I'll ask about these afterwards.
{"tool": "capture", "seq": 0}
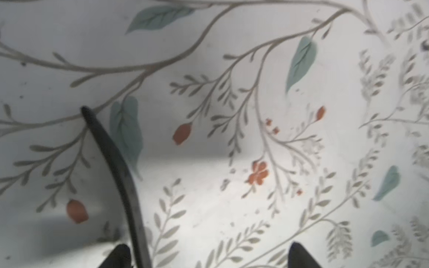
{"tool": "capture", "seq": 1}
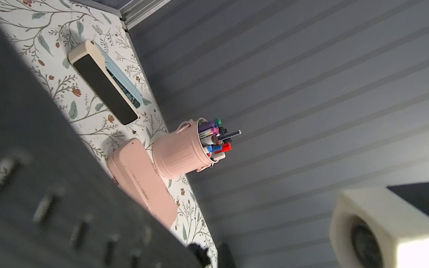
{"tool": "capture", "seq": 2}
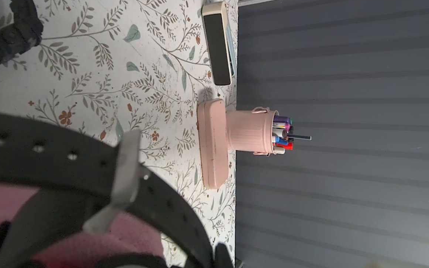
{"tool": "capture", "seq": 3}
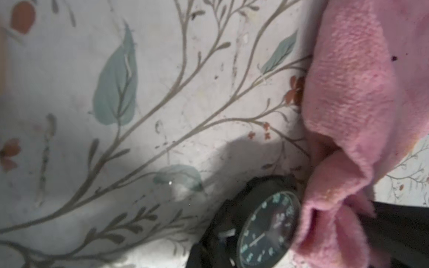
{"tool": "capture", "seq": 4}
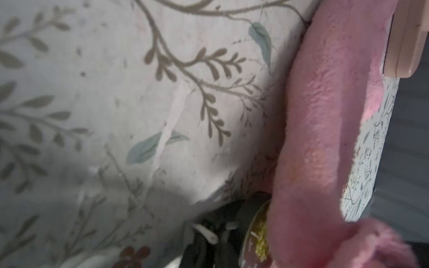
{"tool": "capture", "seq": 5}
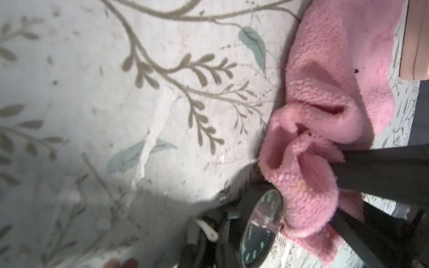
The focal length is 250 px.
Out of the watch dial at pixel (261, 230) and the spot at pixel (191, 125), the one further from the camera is the watch dial at pixel (261, 230).
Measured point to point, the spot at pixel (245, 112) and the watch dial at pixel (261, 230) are 2.1 inches apart.
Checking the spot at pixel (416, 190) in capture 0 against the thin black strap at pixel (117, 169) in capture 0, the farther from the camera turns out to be the spot at pixel (416, 190) in capture 0.
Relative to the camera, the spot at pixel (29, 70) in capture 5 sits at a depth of 2.1 inches.
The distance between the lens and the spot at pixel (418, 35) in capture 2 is 21.5 inches.
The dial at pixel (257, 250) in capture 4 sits 4.6 inches from the camera.
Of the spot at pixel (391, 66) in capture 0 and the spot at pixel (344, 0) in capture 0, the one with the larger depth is the spot at pixel (391, 66) in capture 0.
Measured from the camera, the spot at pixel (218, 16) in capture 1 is 23.0 inches away.
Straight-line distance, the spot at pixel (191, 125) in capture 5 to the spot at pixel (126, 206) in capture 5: 1.3 inches.
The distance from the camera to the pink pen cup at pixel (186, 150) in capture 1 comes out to 19.4 inches.
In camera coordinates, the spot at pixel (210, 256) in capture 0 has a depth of 5.1 inches.
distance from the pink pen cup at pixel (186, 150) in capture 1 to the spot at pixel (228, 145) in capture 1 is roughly 3.6 inches
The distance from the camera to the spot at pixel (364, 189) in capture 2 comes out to 24.0 inches.
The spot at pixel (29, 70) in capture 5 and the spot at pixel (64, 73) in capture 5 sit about 0.3 inches from each other.
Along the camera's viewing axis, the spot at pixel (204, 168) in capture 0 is 4.7 inches out.
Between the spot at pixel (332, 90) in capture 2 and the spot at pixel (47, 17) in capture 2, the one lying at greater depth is the spot at pixel (332, 90) in capture 2.
